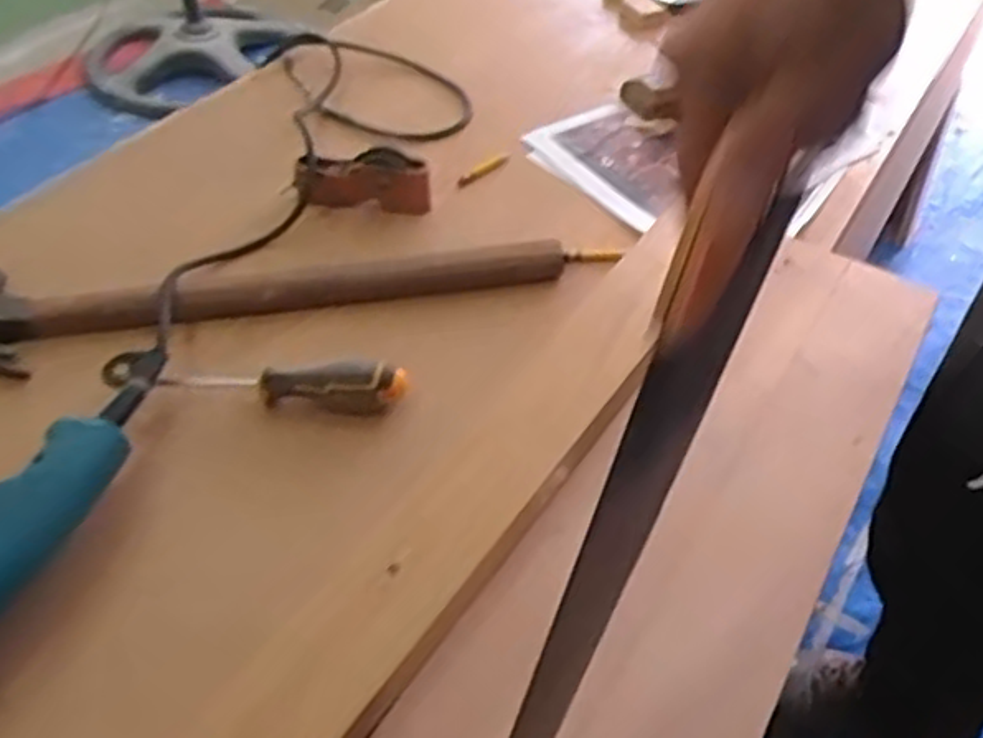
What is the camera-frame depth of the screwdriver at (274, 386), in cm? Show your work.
Opposite edges: (159, 378), (401, 397)
Actual size across the view ≈ 16.2 cm
Apparent size = √((401 - 159)² + (397 - 378)²) = 243 px
Focal length ≈ 950 px
Depth = focal length × actual size / apparent size = 950 × 16.2 / 243 = 63.3 cm
